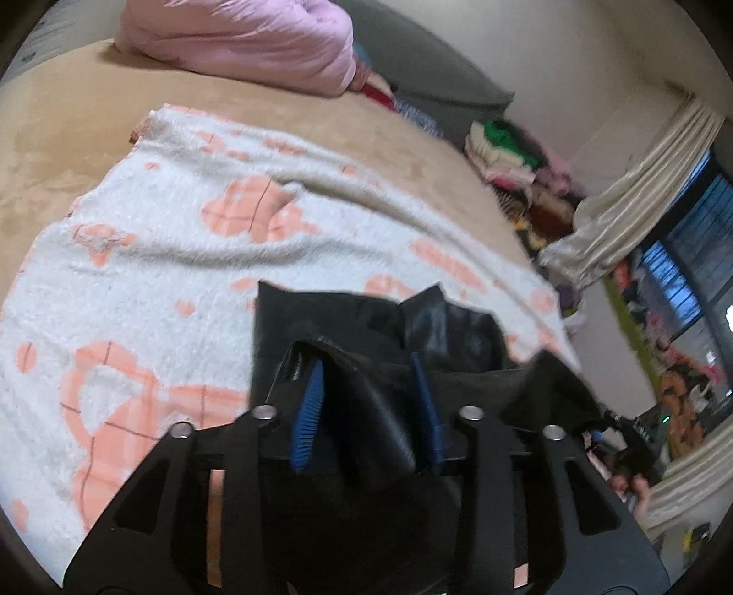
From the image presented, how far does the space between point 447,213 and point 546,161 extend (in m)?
1.339

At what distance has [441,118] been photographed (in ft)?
5.150

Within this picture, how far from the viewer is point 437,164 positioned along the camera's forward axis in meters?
0.973

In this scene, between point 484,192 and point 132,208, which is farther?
point 484,192

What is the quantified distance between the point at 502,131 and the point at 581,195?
0.748 meters

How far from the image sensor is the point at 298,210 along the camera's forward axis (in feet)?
1.064

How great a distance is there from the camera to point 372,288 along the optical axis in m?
0.323

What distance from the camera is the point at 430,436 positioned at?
72 mm

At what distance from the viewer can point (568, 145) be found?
5.719ft

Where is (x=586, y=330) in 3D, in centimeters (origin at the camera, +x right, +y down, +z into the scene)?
(151.8, 26.4, 149.7)

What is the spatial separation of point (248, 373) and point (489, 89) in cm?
213.1

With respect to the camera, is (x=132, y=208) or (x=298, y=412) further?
(x=132, y=208)

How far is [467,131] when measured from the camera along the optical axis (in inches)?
64.16

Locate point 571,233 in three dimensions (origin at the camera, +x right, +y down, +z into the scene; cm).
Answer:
(146.0, -41.5, 158.0)

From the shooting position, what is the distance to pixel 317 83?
2.289 feet

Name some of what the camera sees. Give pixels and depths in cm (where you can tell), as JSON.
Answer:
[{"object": "black garment", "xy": [376, 320]}, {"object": "bed", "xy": [390, 137]}, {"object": "patterned blanket", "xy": [160, 256], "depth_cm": 18.3}]

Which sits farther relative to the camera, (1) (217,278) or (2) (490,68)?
(2) (490,68)

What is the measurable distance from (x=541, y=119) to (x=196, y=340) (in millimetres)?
2559
